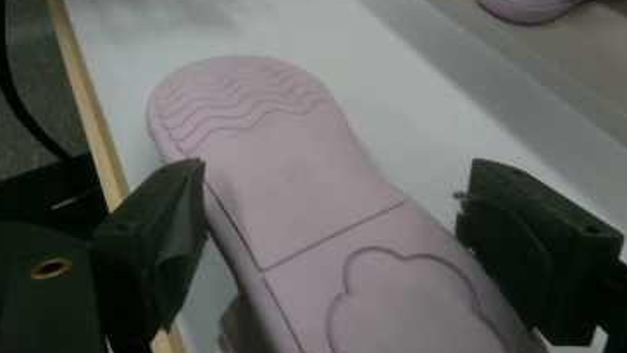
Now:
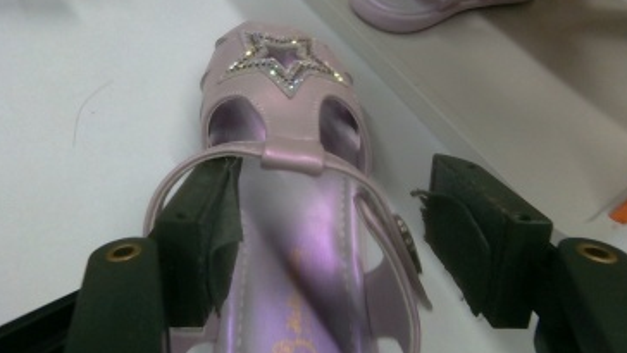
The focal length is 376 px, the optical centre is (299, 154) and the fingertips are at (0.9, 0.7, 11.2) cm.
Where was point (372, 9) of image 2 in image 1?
[506, 3]
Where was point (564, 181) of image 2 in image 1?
out of view
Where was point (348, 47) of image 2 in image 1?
[481, 40]
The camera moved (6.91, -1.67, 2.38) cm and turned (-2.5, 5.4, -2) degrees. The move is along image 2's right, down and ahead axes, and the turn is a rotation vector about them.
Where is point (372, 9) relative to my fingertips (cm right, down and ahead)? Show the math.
In image 1: (506, 3)
Lens distortion: small
Without the rotation = (506, 3) rotated by (2.5, -5.4, 2) degrees = (470, -2)
Disparity in x = 470 - 372 = 98 px
Pixels from centre = 470 - 299 = 171 px
Depth = (focal length × move right - pixels from centre × move ahead) / disparity = (376 × 6.91 - 171 × 2.38) / 98 = (2598.16 - 406.98) / 98 = 2191.18 / 98 = 22.4 cm
Right of the camera = (x - centre x) × depth / focal length = (372 - 299) × 22.4 / 376 = 4.3 cm
Down from the camera = (y - centre y) × depth / focal length = (9 - 154) × 22.4 / 376 = -8.6 cm
From the fingertips = (right, down, depth) - fingertips = (4.3, -8.6, 22.4) - (0.9, 0.7, 11.2) = (3.4, -9.3, 11.2) cm
If I closed now, would that point be between the fingertips? no
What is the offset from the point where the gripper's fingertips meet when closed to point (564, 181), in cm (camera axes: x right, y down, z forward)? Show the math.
In image 1: out of view, so can't triangulate
Estimated depth ≈ 18.0 cm
Right of the camera = (x - centre x) × depth / focal length = (564 - 299) × 18.0 / 376 = 12.7 cm
Down from the camera = (y - centre y) × depth / focal length = (181 - 154) × 18.0 / 376 = 1.3 cm
From the fingertips = (right, down, depth) - fingertips = (12.7, 1.3, 18.0) - (0.9, 0.7, 11.2) = (11.8, 0.6, 6.8) cm
If I closed now, would that point be between the fingertips? no
